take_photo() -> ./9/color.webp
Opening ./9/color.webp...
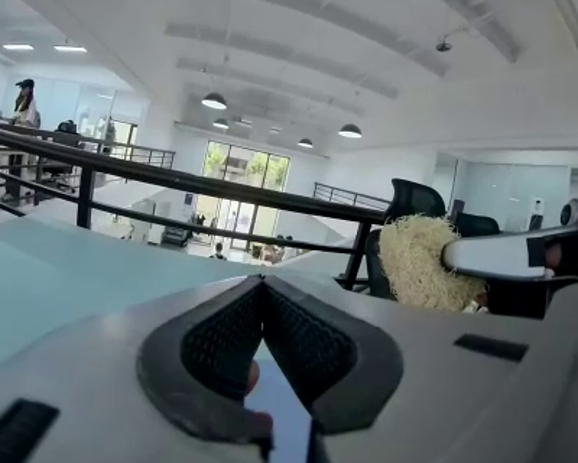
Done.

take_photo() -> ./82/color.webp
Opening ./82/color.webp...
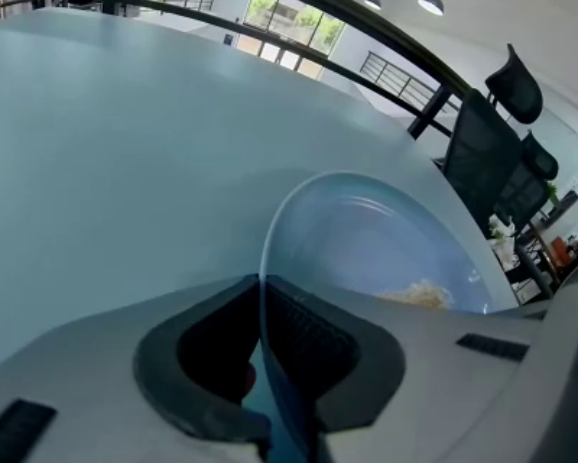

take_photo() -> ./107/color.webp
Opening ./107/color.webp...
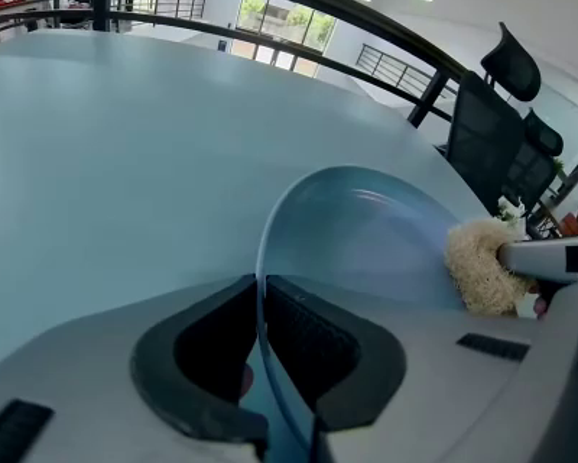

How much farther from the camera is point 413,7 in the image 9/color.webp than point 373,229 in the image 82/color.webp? 1.57m
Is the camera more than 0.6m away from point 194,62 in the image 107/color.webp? No
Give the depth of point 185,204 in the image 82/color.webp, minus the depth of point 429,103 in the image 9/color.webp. -3.72m
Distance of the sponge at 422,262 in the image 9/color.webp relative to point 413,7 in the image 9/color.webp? Approximately 3.75m
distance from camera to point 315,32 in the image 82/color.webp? Approximately 4.41m
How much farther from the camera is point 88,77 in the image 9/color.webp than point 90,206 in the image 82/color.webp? 2.70m
